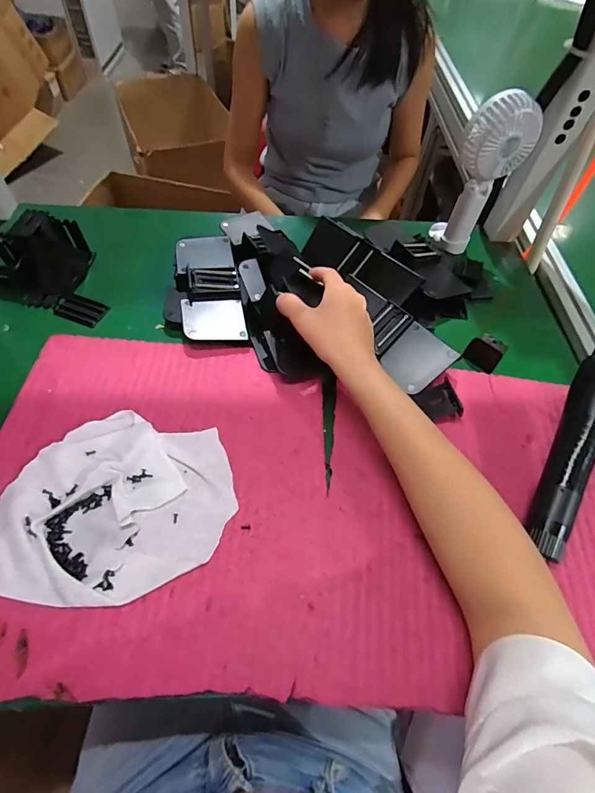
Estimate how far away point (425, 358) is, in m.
0.438
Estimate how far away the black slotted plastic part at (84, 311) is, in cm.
48.6
